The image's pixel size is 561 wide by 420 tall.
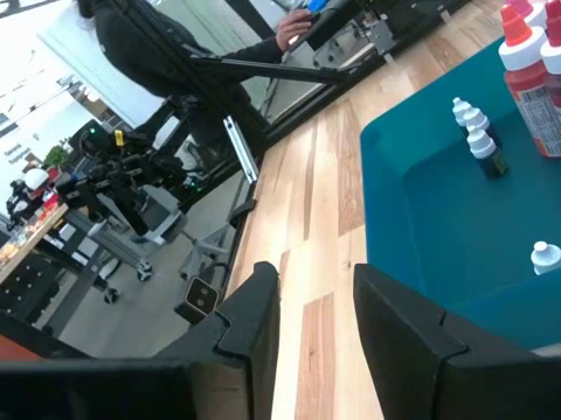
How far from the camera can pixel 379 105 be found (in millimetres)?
587

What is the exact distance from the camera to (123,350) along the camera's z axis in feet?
9.206

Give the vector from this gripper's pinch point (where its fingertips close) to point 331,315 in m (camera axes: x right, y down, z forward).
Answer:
(0.036, 0.078, 0.238)

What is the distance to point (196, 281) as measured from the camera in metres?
0.484

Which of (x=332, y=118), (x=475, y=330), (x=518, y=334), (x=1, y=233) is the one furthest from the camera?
(x=1, y=233)

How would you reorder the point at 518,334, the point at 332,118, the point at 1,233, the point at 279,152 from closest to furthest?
the point at 518,334, the point at 332,118, the point at 279,152, the point at 1,233

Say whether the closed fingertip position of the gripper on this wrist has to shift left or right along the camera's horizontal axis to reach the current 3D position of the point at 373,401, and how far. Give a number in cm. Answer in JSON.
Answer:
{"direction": "right", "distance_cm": 5.4}

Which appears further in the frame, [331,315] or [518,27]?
[331,315]

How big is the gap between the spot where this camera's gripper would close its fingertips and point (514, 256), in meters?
0.218

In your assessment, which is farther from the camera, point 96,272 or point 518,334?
point 96,272

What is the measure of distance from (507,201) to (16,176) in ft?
14.283

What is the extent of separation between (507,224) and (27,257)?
3.944 metres

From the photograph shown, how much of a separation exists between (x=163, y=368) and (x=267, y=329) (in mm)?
41

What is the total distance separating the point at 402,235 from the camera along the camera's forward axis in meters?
0.327

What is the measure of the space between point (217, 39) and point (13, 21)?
7.017ft

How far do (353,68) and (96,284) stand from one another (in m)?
3.882

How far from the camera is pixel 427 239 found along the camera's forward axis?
33.0 cm

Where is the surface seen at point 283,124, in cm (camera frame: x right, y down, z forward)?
(0.6, -18.3, 80.8)

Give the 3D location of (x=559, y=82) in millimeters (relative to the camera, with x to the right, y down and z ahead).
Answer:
(170, -78, 229)

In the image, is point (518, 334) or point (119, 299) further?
point (119, 299)

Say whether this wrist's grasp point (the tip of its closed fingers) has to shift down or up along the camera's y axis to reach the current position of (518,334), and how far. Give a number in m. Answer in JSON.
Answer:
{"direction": "down", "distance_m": 0.048}

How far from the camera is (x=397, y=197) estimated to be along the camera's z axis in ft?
1.217

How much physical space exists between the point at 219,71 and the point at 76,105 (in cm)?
407.9

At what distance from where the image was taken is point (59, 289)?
3.457m

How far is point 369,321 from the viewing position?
0.090m

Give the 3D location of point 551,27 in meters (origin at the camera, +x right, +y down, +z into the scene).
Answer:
(0.157, -0.106, 0.218)

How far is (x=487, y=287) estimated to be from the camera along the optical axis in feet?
0.859
